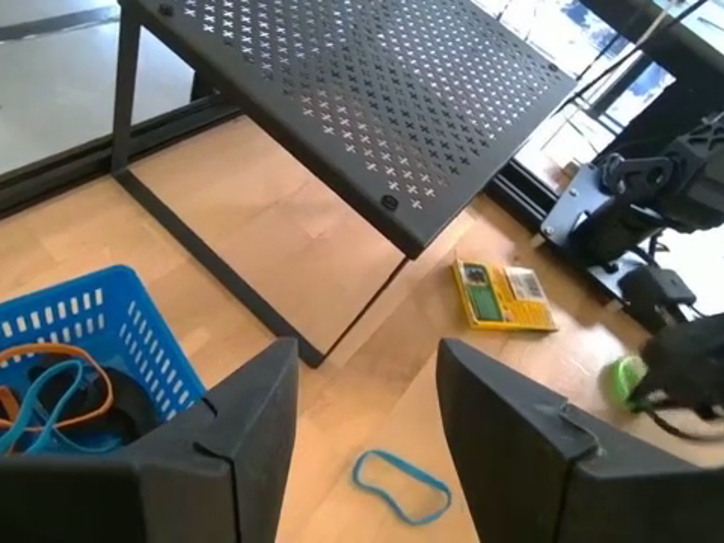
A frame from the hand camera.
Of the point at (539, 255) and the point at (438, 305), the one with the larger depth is the point at (539, 255).
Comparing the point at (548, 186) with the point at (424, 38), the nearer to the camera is the point at (424, 38).
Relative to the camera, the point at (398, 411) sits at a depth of 15 inches.
